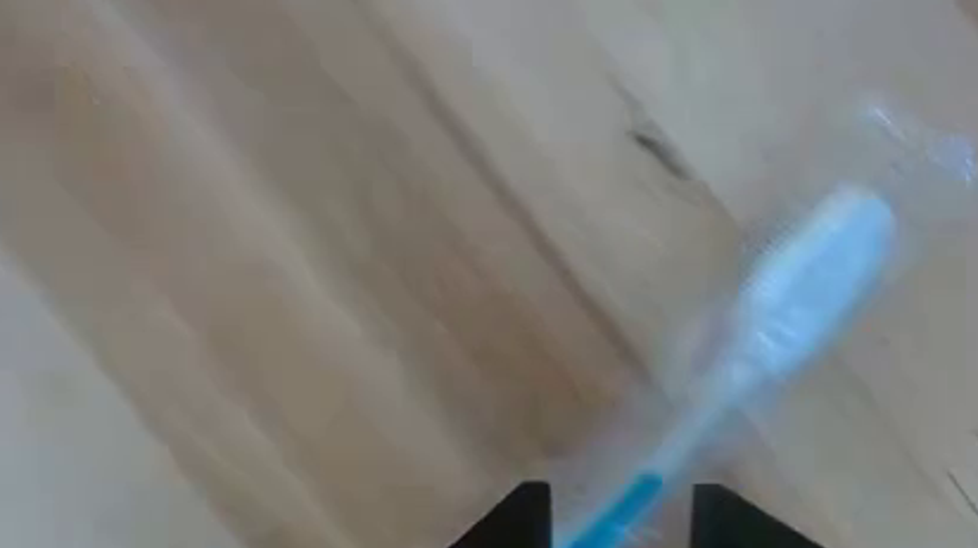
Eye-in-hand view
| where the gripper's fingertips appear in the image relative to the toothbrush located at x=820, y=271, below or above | below |
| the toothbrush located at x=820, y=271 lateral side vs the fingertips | right |
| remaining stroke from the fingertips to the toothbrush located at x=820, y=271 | 0.03 metres |
